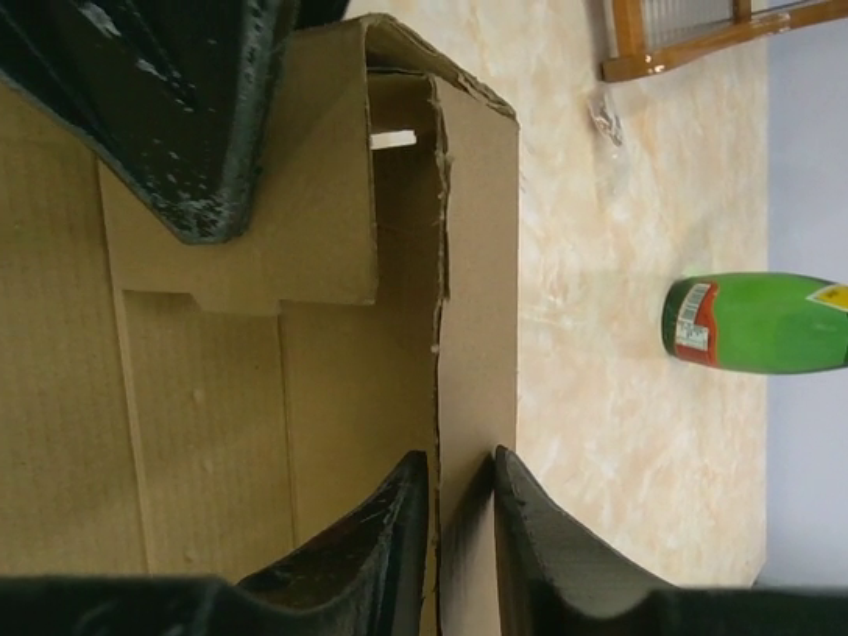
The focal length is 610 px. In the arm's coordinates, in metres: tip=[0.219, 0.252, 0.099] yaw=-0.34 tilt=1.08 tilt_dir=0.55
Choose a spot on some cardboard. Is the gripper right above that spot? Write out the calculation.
Cardboard: at (194, 406)
Where the gripper would land: (461, 462)
Error right in the picture: about -0.024 m
Error up in the picture: about 0.007 m
Picture right, in the arm's axes = (cos(yaw), sin(yaw)) = (cos(-0.34), sin(-0.34)) = (0.943, -0.333)
Picture up, in the arm's axes = (-sin(yaw), cos(yaw)) = (0.333, 0.943)
Move = error right * picture right + error up * picture up = -0.024 * (0.943, -0.333) + 0.007 * (0.333, 0.943) = (-0.020, 0.015) m
Goal = tip + move = (0.219, 0.252) + (-0.020, 0.015) = (0.199, 0.267) m
Distance to move = sqrt((-0.020)^2 + 0.015^2) = 0.025 m
Lined up (within 0.02 m)? 0.025 >= 0.02, so no
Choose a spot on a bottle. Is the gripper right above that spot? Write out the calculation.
Bottle: at (763, 323)
Where the gripper would land: (461, 462)
Error right in the picture: about 0.304 m
Error up in the picture: about 0.028 m
Picture right, in the arm's axes = (cos(yaw), sin(yaw)) = (cos(-0.34), sin(-0.34)) = (0.943, -0.333)
Picture up, in the arm's axes = (-sin(yaw), cos(yaw)) = (0.333, 0.943)
Move = error right * picture right + error up * picture up = 0.304 * (0.943, -0.333) + 0.028 * (0.333, 0.943) = (0.296, -0.075) m
Goal = tip + move = (0.219, 0.252) + (0.296, -0.075) = (0.515, 0.177) m
Distance to move = sqrt(0.296^2 + (-0.075)^2) = 0.305 m
Lined up (within 0.02 m)? 0.305 >= 0.02, so no
